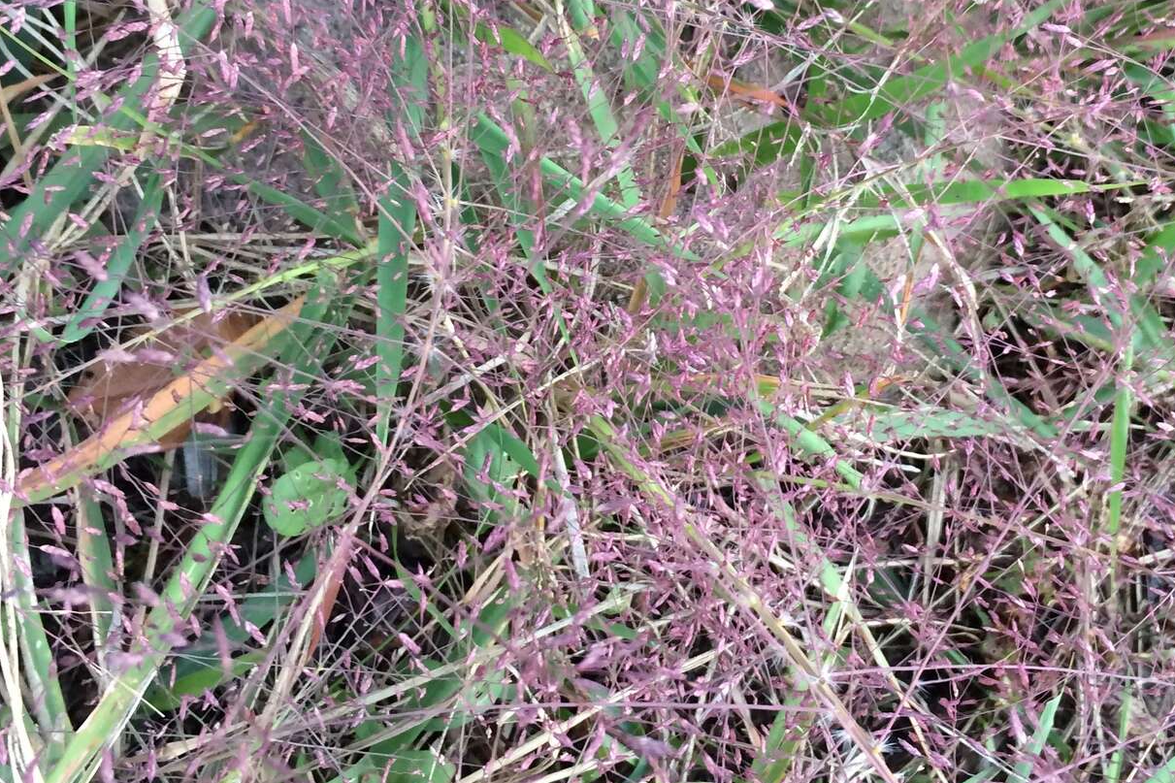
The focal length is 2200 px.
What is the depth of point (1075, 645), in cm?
62.5
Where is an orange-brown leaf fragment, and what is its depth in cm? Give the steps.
Location: (156, 370)
Edges: (75, 415), (255, 314)
Size in pixels = √((255 - 75)² + (415 - 314)²) = 206 px
Actual size ≈ 5.5 cm
Depth = focal length · actual size / size in pixels = 2200 · 5.5 / 206 = 58.7 cm
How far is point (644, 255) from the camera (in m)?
0.57
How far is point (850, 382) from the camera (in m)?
0.60
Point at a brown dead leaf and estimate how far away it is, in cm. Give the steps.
Location: (160, 402)
Edges: (21, 497), (301, 305)
Size in pixels = √((301 - 21)² + (497 - 305)²) = 340 px
Actual size ≈ 8.9 cm
Depth = focal length · actual size / size in pixels = 2200 · 8.9 / 340 = 57.6 cm
